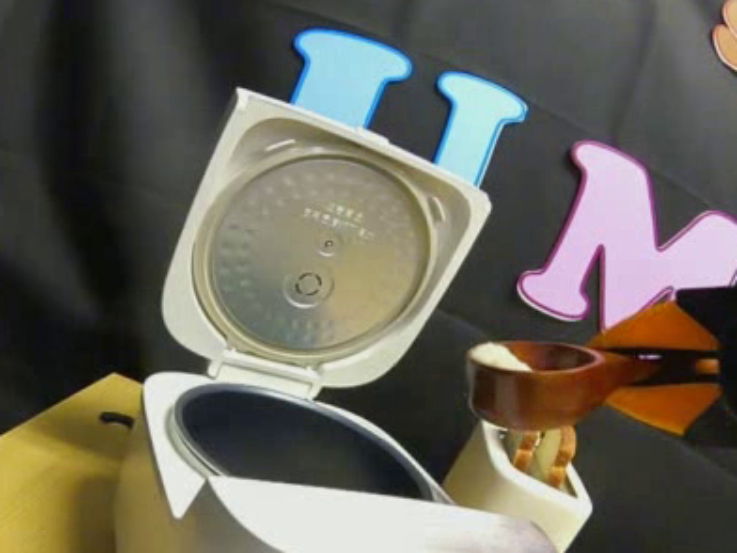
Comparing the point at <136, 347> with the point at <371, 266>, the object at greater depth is the point at <136, 347>.
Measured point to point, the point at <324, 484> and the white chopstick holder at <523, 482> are 7.7 in apart.
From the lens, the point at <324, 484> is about 18.7 in away.
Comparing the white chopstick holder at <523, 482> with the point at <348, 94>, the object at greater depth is the point at <348, 94>.
